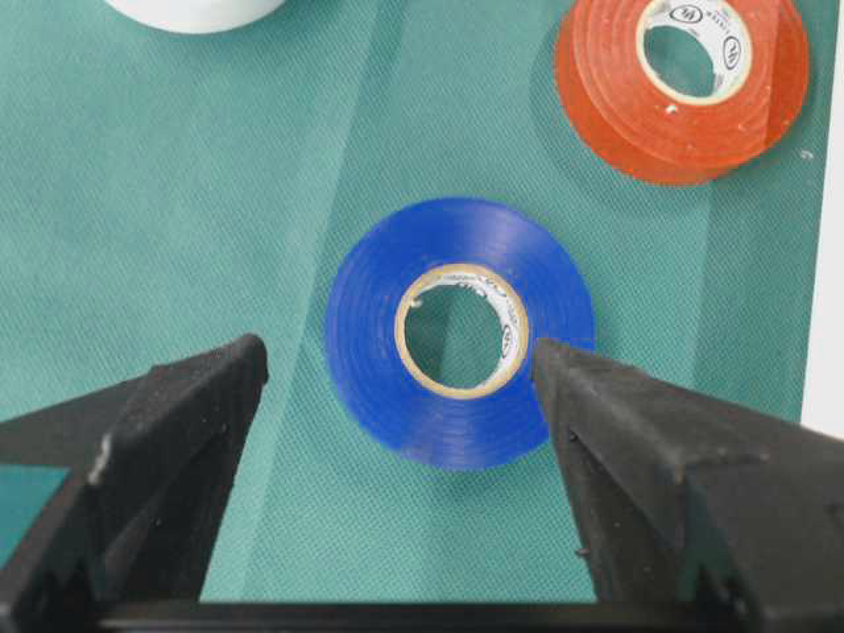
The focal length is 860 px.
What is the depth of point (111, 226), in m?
0.24
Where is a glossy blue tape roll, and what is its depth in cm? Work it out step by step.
Location: (476, 244)
Endpoints: (394, 450), (515, 211)
Size in pixels = √((515 − 394)² + (450 − 211)²) = 268 px
True size ≈ 7.4 cm
Distance = focal length × true size ÷ size in pixels = 860 × 7.4 ÷ 268 = 23.7 cm
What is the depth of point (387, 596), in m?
0.24
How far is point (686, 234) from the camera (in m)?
0.27
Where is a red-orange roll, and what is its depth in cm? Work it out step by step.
Location: (661, 135)
Endpoints: (559, 92), (805, 92)
Size in pixels = 805 − 559 = 246 px
True size ≈ 7.3 cm
Distance = focal length × true size ÷ size in pixels = 860 × 7.3 ÷ 246 = 25.5 cm
